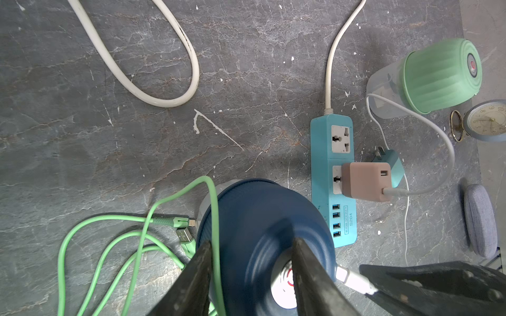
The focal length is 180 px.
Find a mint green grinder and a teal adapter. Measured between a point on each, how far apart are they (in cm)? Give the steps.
Mint green grinder: at (434, 78), depth ≈ 22.4 cm
Teal adapter: at (389, 156), depth ≈ 28.4 cm
Gap in the image plane ≈ 9.5 cm
Depth gap = 28.4 - 22.4 = 6.0 cm
Total distance = √(gap in the image plane² + depth gap²) = √(9.5² + 6.0²) = 11.2 cm
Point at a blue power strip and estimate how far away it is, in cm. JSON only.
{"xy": [332, 126], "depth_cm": 22.7}
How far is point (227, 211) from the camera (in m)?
0.09
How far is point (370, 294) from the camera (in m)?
0.10
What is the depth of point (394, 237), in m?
0.31
